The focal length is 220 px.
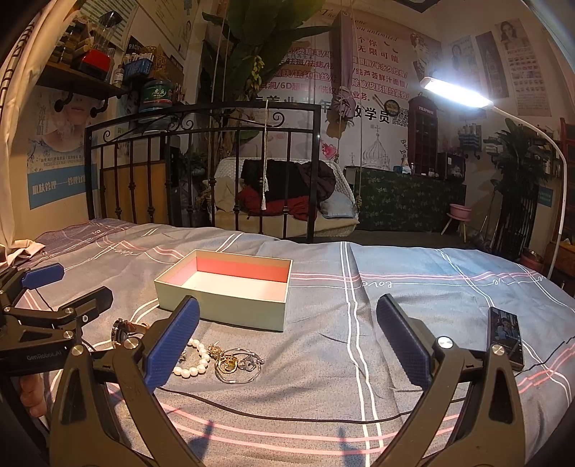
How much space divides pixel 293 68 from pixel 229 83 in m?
1.093

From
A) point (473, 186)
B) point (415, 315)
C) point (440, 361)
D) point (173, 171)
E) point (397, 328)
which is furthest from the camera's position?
point (473, 186)

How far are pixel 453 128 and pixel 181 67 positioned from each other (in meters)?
3.826

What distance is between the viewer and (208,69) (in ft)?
6.638

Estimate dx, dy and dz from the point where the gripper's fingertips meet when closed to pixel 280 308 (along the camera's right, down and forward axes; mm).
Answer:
(-8, 60, 140)

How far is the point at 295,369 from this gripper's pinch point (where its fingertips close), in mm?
128

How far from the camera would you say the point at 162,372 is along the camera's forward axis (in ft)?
0.199

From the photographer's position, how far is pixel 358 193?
2328mm

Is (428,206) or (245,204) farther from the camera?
(428,206)

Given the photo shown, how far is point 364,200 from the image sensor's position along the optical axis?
238.1 cm

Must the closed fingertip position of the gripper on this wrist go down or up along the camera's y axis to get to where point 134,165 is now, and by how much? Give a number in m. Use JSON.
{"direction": "up", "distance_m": 0.371}

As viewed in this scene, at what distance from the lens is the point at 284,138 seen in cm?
248.0

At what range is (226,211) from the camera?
62.14 inches

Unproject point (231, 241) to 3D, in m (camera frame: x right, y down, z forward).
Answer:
(-0.146, 0.024, 0.580)

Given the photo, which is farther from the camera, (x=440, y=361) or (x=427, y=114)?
(x=427, y=114)

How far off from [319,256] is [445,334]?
342mm

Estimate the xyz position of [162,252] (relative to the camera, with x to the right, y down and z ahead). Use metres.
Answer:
(-0.300, 0.048, 0.476)

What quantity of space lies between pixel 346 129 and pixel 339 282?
2613 millimetres

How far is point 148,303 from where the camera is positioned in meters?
0.290

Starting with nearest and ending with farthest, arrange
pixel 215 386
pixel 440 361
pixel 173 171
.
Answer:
pixel 440 361, pixel 215 386, pixel 173 171

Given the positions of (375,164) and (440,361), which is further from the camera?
(375,164)

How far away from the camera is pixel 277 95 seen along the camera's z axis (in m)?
2.352

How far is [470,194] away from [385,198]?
4.960ft

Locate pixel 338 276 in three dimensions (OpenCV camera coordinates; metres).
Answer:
(0.107, 0.091, 0.441)

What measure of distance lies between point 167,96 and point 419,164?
3.035 metres

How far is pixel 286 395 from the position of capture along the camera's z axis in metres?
0.165

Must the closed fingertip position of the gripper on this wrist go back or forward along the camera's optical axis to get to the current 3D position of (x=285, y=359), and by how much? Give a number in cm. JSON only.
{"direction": "forward", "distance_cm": 8.8}
